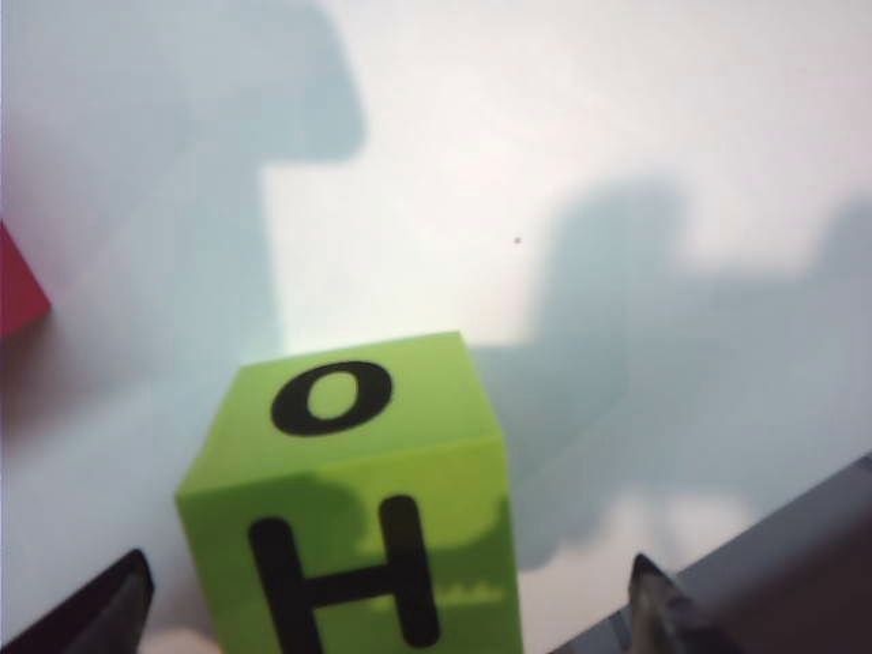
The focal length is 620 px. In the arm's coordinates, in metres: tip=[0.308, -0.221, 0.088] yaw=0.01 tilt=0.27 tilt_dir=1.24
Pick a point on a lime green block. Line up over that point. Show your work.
Lime green block: pixel (344, 493)
Spot straight below the gripper: (387, 551)
Offset right in the picture: about -0.007 m
Offset up in the picture: about 0.011 m
Picture right, in the arm's axes = (cos(yaw), sin(yaw)) = (cos(0.01), sin(0.01)) = (1.000, 0.010)
Picture up, in the arm's axes = (-sin(yaw), cos(yaw)) = (-0.010, 1.000)
Move = offset right * picture right + offset up * picture up = -0.007 * (1.000, 0.010) + 0.011 * (-0.010, 1.000) = (-0.007, 0.011) m
Target = tip + move = (0.308, -0.221) + (-0.007, 0.011) = (0.301, -0.210) m
Distance to move = sqrt((-0.007)^2 + 0.011^2) = 0.013 m
Already lined up (within 0.02 m)? 0.013 < 0.02, so yes
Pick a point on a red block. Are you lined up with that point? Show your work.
Red block: pixel (22, 300)
Spot straight below the gripper: (387, 551)
Offset right in the picture: about -0.072 m
Offset up in the picture: about 0.033 m
Picture right, in the arm's axes = (cos(yaw), sin(yaw)) = (cos(0.01), sin(0.01)) = (1.000, 0.010)
Picture up, in the arm's axes = (-sin(yaw), cos(yaw)) = (-0.010, 1.000)
Move = offset right * picture right + offset up * picture up = -0.072 * (1.000, 0.010) + 0.033 * (-0.010, 1.000) = (-0.072, 0.032) m
Target = tip + move = (0.308, -0.221) + (-0.072, 0.032) = (0.236, -0.189) m
Distance to move = sqrt((-0.072)^2 + 0.032^2) = 0.079 m
Lined up (within 0.02 m)? 0.079 >= 0.02, so no
